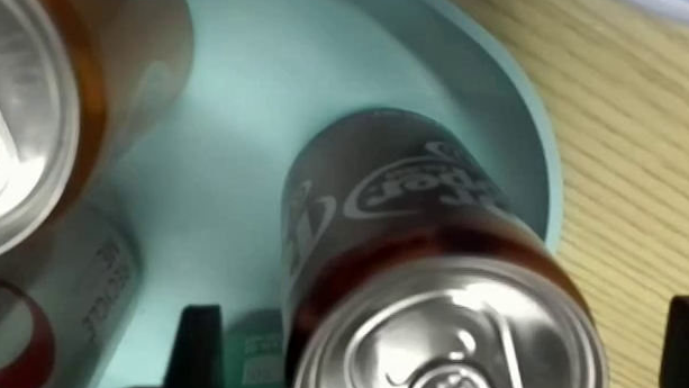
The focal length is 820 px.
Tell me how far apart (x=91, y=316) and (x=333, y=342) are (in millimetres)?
84

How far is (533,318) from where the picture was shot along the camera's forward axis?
140mm

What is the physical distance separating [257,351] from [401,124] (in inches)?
3.03

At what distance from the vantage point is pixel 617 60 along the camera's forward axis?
0.24 metres

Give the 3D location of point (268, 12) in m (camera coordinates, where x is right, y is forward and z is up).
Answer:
(-0.021, 0.225, 0.049)

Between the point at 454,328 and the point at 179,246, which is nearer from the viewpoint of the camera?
the point at 454,328

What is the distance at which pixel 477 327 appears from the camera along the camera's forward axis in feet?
0.46

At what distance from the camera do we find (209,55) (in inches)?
9.02

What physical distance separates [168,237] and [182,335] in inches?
4.39

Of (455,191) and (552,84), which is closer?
(455,191)

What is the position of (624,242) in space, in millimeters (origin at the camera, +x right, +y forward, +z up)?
(83, 253, -15)

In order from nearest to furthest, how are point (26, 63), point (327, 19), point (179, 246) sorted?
point (26, 63) → point (327, 19) → point (179, 246)

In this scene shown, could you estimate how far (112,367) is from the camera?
10.24 inches

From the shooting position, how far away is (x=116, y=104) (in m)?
0.14

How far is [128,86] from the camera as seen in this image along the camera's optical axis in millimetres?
152

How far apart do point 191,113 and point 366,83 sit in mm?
50

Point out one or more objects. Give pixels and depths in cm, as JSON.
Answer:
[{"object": "red can", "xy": [434, 306], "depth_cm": 14.0}, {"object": "tray", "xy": [248, 59], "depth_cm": 23.0}]

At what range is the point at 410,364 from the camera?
14.1 cm
